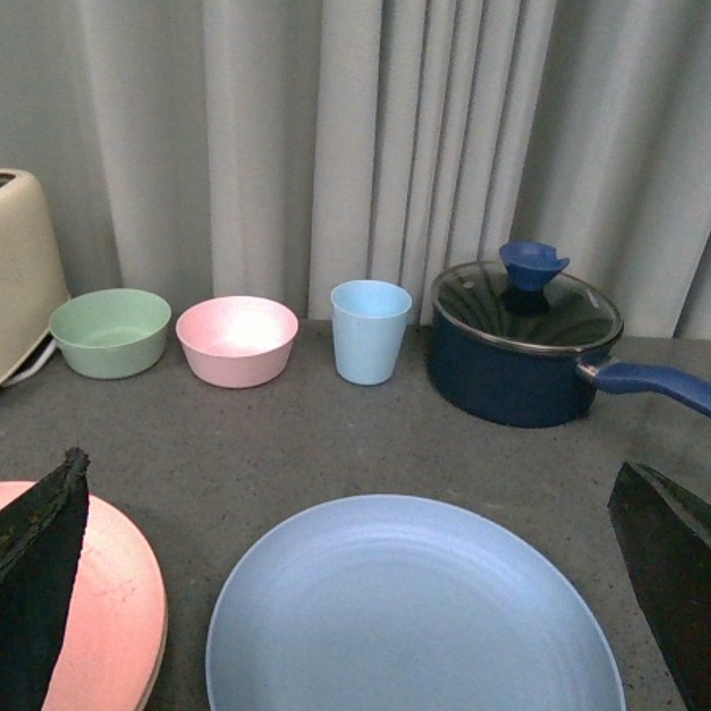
Needed: the hand-frame displacement taking the fingertips to the pink plate at <122, 593>. Give it in m. 0.112 m to the left, 0.253 m down, 0.175 m forward
How far left or right of the fingertips is the light blue plate at <412, 618>? Give it in m. 0.064 m to the right
fingertips to the light blue plate at <412, 618>, forward component along the tool axis only? Give it in m. ~0.172 m
